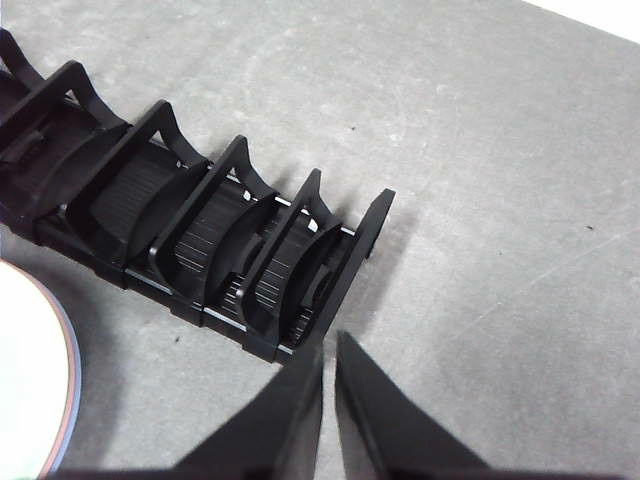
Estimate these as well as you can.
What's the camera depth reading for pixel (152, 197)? 32.7 centimetres
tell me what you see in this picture a black slotted holder sits on a scuffed grey surface, with part of a round white object at the left edge and dark gripper fingers at the bottom.
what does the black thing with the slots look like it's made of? it looks like it's made of black plastic.
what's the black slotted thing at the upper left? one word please rack
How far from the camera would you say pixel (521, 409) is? 31.1 centimetres
